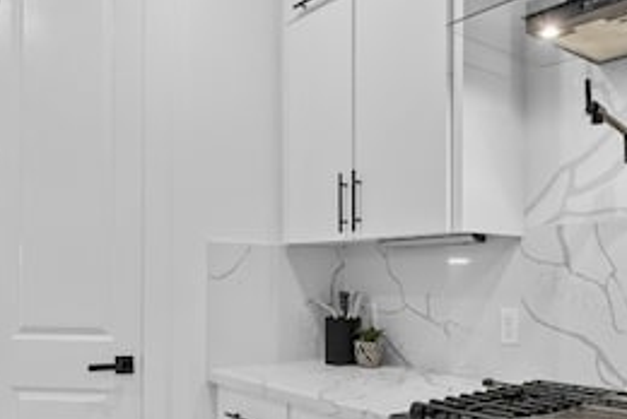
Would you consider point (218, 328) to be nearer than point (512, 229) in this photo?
No

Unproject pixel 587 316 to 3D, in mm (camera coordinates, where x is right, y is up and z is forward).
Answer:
(780, -307, 2017)

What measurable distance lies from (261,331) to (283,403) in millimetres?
595

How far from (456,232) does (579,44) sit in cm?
60

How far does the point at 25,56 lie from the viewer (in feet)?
9.24

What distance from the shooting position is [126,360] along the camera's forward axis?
2624 millimetres

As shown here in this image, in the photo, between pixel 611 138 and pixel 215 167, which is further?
pixel 215 167

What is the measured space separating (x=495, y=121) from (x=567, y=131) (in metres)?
0.21

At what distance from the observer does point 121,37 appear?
109 inches

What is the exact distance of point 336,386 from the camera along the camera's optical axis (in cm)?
216

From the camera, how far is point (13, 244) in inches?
108

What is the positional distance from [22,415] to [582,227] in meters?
2.04

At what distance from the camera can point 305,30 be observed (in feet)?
9.09

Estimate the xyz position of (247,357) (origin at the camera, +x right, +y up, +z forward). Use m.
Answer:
(-0.24, -0.56, 2.71)

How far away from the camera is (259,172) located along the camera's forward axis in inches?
113

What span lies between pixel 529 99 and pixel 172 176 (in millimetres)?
1251

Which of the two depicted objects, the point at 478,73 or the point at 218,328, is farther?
the point at 218,328

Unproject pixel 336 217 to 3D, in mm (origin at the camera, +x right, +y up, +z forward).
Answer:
(84, -35, 2519)

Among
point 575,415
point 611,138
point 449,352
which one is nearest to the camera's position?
point 575,415

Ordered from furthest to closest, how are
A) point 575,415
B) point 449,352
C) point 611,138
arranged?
point 449,352 > point 611,138 > point 575,415

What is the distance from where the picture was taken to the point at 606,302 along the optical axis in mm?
1978

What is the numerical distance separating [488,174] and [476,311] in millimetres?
487

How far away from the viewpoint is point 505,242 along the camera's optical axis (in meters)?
2.27
